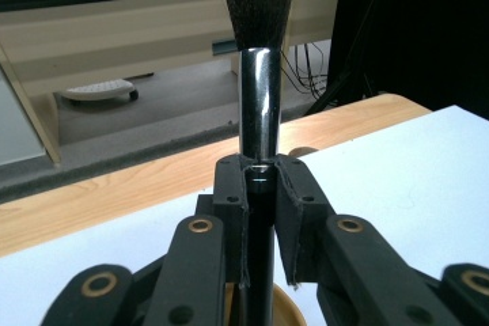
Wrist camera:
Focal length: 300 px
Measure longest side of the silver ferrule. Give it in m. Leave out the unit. 0.032
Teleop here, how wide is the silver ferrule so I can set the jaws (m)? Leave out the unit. 0.011
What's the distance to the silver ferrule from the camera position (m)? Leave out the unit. 0.082
